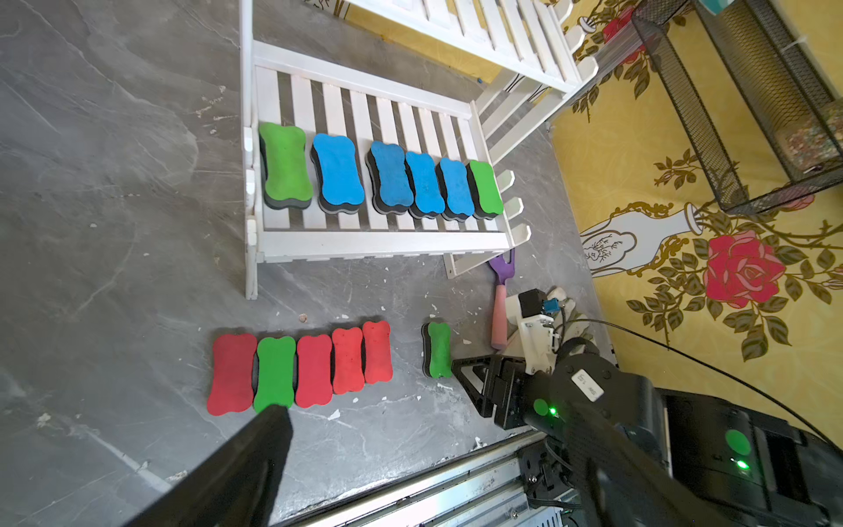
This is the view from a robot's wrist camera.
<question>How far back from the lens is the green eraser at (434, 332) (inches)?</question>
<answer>16.6 inches</answer>
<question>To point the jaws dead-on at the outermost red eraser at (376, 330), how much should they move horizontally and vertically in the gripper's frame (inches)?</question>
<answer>2.4 inches to the left, then 6.5 inches down</answer>
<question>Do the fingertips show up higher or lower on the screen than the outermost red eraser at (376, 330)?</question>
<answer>lower</answer>
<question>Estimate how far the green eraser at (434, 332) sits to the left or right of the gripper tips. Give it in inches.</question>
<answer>0.7 inches to the right</answer>
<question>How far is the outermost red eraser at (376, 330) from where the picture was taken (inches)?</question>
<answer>15.0 inches</answer>
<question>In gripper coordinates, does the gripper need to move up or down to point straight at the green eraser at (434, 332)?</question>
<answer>down</answer>
